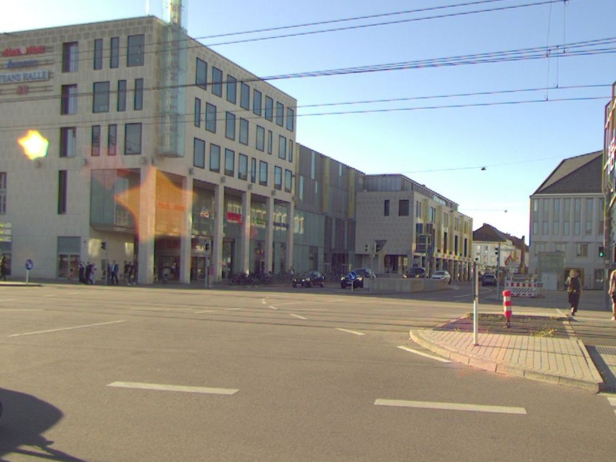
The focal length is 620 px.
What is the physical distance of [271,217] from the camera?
71.4 meters

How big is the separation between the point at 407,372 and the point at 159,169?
168ft

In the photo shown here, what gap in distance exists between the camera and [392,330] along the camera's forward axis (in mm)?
11330

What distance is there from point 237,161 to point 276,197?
14763 mm

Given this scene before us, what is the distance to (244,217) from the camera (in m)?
65.7

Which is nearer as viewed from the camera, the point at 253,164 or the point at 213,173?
the point at 213,173

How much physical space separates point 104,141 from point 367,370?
5002cm

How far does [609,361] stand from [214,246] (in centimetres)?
5410

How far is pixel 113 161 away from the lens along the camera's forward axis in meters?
53.0

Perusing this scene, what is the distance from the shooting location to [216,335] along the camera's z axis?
34.7 ft

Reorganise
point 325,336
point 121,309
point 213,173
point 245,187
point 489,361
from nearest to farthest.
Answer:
point 489,361
point 325,336
point 121,309
point 213,173
point 245,187

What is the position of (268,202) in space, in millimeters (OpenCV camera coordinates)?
(-4439, -2966, 70403)

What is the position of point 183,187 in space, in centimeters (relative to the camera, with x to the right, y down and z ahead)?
(-1103, -366, 5646)

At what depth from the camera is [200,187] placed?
64.6 metres

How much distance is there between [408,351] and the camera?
29.7 feet

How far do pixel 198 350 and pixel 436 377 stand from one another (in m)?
3.53

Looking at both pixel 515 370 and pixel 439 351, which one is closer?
pixel 515 370

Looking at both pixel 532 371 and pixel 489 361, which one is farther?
pixel 489 361

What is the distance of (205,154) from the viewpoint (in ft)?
195

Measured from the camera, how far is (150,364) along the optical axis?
774 cm

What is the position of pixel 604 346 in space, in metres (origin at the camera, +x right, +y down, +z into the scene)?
(4.78, 1.78, 9.74)

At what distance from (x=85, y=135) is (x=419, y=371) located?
169ft

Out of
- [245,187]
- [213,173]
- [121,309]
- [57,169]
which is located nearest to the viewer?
[121,309]
